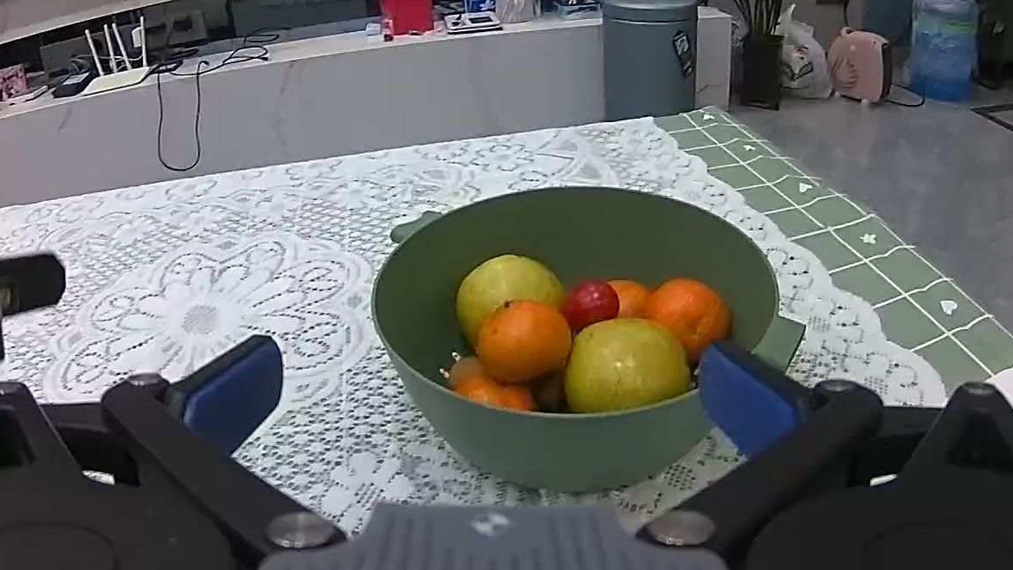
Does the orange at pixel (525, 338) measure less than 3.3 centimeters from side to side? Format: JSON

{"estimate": false}

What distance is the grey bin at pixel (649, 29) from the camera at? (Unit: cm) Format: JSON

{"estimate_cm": 153.1}

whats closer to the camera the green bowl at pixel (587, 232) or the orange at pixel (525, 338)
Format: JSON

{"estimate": "orange"}

